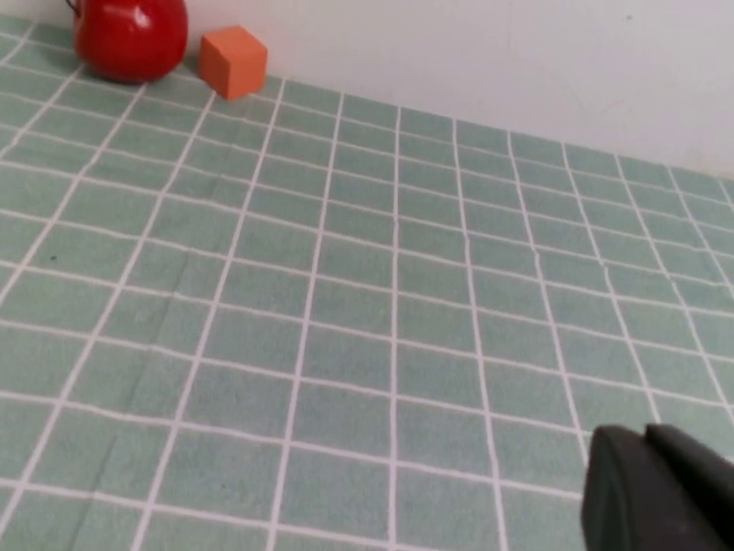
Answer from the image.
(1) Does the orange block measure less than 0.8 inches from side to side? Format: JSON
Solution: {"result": false}
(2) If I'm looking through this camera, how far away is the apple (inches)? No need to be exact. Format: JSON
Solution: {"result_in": 19}
